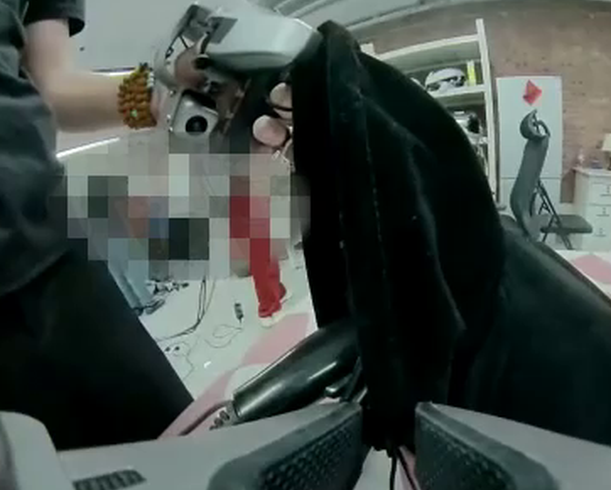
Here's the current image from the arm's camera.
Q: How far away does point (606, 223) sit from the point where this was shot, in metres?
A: approximately 1.23m
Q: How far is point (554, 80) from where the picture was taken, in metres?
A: approximately 1.23m
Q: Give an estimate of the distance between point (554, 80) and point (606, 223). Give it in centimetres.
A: approximately 135cm
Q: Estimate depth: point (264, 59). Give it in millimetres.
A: approximately 132mm
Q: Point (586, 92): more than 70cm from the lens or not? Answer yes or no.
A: yes
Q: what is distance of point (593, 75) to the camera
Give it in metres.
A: approximately 1.25m
